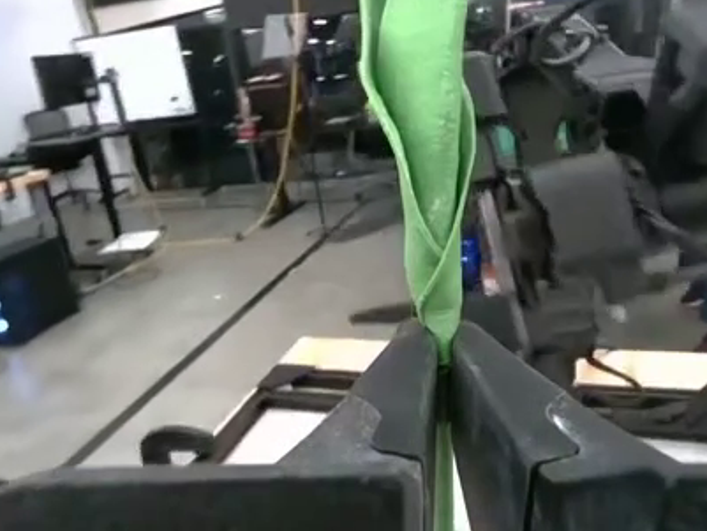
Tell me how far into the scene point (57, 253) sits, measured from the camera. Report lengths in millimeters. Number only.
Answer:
3337
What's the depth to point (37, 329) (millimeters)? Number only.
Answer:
3254
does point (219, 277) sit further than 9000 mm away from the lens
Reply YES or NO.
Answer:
NO
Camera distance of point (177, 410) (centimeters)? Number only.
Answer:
235.3
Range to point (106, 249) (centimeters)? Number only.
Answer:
413.3
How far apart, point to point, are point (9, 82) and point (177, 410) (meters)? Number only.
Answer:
3.442
